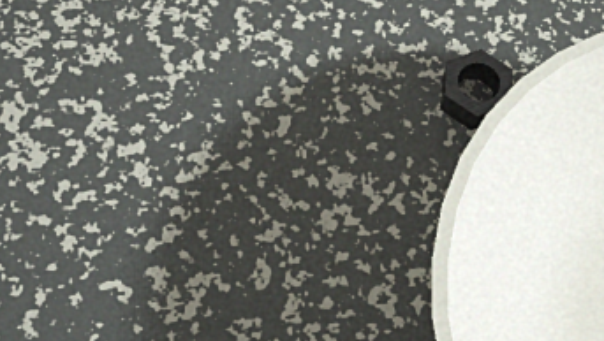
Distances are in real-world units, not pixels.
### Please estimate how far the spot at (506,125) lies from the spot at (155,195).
Roughly 8 centimetres

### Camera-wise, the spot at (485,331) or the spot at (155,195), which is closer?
The spot at (485,331)

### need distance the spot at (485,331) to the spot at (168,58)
Roughly 10 centimetres

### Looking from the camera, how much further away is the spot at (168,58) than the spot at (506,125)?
Roughly 4 centimetres

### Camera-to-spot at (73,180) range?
Roughly 20 centimetres

